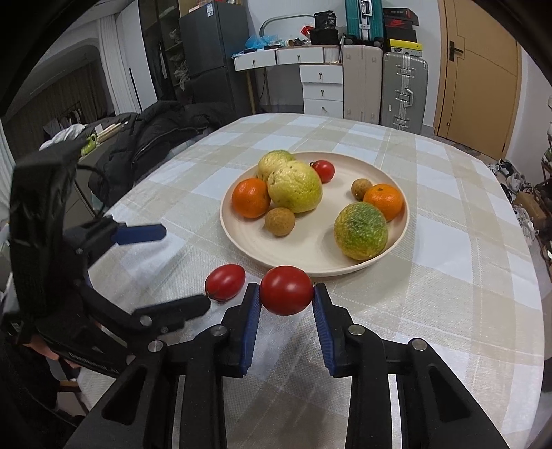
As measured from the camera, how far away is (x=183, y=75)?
1.78 metres

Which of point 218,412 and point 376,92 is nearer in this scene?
point 218,412

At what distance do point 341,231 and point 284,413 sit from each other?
14.7cm

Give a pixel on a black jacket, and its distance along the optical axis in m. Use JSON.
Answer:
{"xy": [155, 138], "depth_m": 0.595}

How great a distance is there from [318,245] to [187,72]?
2794 mm

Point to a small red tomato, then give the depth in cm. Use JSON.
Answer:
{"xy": [323, 170], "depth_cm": 26.1}

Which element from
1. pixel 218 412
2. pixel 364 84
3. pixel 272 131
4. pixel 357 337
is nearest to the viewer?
pixel 218 412

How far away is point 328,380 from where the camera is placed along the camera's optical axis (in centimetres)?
12.3

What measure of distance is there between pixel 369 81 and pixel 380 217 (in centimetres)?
180.2

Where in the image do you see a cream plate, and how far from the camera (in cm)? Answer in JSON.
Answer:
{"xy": [310, 248], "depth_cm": 20.2}

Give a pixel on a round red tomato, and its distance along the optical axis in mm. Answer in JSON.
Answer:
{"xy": [285, 289], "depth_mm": 113}

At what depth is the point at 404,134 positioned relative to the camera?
0.40 metres

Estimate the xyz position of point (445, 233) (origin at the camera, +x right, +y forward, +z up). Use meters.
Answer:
(0.192, 0.201, 0.006)

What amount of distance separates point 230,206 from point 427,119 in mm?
2353

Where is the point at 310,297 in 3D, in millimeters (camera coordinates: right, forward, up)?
(14, 118, -33)

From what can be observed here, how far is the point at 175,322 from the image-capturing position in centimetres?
10.9

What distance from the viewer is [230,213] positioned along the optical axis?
22.4 centimetres

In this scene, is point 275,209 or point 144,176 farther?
point 144,176

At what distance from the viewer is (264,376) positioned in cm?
12.9

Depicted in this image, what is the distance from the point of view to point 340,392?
0.12 meters

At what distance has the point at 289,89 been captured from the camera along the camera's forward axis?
1.86m
